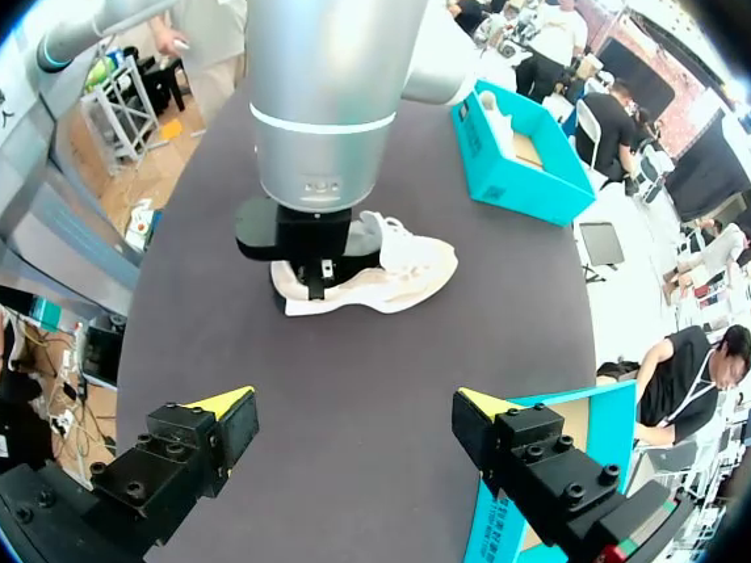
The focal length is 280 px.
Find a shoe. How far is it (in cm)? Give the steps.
Location: (418, 264)
Edges: (288, 315), (427, 237)
Size in pixels = sqrt((427 - 288)**2 + (315 - 237)**2) = 159 px
True size ~ 24.0 cm
Depth = focal length * true size / size in pixels = 280 * 24.0 / 159 = 42.3 cm
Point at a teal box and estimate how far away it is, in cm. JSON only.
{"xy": [554, 192], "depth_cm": 45.5}
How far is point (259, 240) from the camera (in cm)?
24.9
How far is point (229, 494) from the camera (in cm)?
31.2
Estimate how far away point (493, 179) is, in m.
0.466
